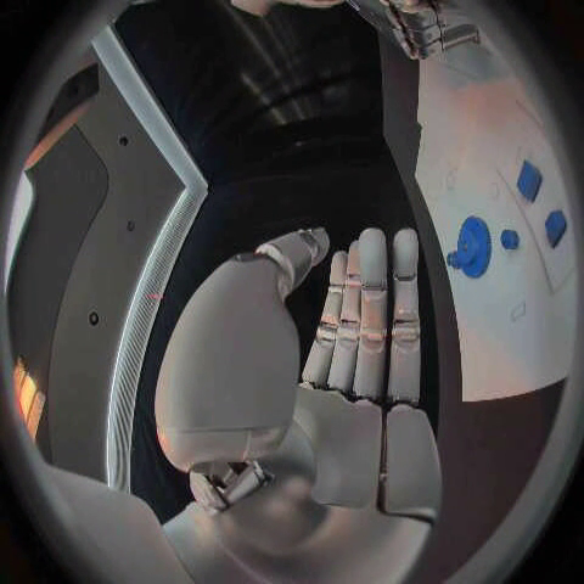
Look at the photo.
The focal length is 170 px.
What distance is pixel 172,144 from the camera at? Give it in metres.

1.35 meters.

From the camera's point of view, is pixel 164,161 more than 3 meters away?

No.

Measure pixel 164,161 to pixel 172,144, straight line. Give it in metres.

0.23 meters.

